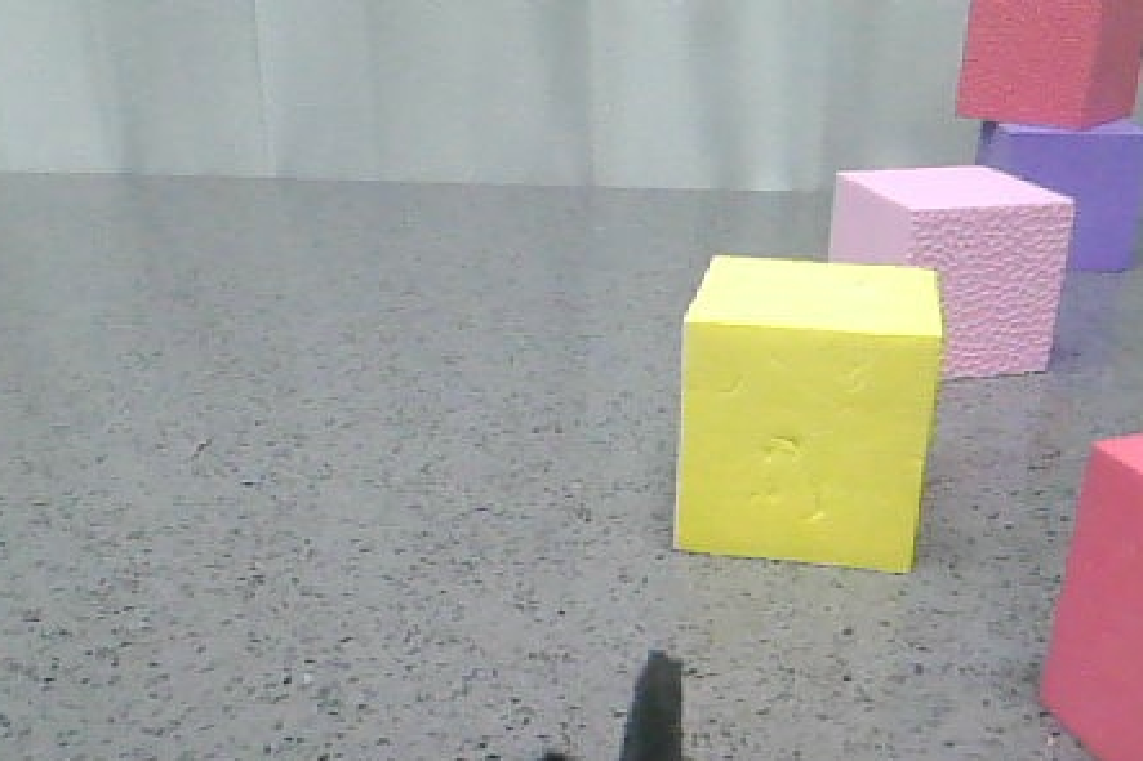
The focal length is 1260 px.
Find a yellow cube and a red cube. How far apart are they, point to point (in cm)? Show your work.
Yellow cube: at (814, 359), depth ≈ 29.6 cm
Red cube: at (1048, 63), depth ≈ 54.8 cm
Gap across the image ≈ 21.6 cm
Depth gap = 54.8 − 29.6 = 25.2 cm
Total distance = √(gap across the image² + depth gap²) = √(21.6² + 25.2²) = 33.2 cm
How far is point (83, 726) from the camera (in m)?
0.26
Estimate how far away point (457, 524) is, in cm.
33.8
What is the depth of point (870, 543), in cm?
31.6
